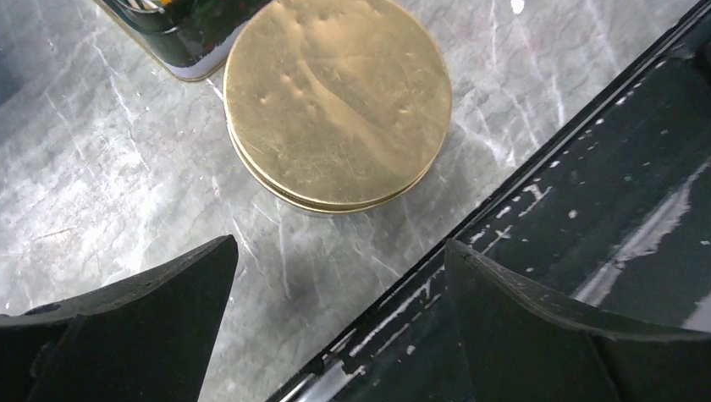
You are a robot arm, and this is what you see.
<question>Need depth of the round gold tin at (338,100) from the camera. I need it in centimetres.</question>
<answer>13.0cm</answer>
